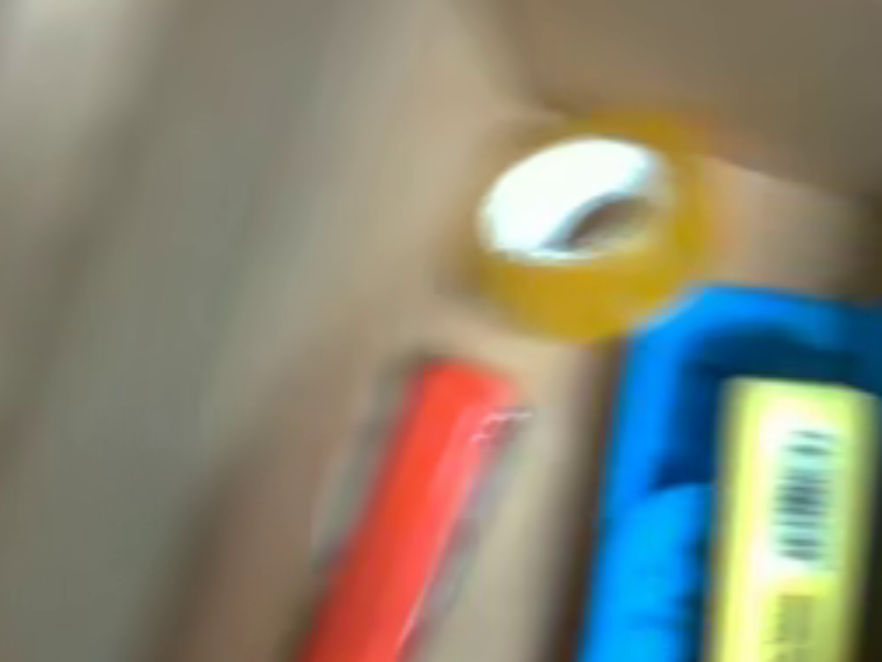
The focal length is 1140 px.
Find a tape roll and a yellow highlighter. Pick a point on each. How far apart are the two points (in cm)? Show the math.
Tape roll: at (596, 208), depth ≈ 25.4 cm
Yellow highlighter: at (796, 457), depth ≈ 22.2 cm
Difference in the image plane ≈ 6.2 cm
Depth difference = 25.4 - 22.2 = 3.2 cm
Distance = √(difference in the image plane² + depth difference²) = √(6.2² + 3.2²) = 7.0 cm
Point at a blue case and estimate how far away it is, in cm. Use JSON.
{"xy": [736, 331], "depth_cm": 25.8}
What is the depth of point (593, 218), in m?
0.254
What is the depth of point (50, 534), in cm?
24.6
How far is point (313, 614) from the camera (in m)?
0.257
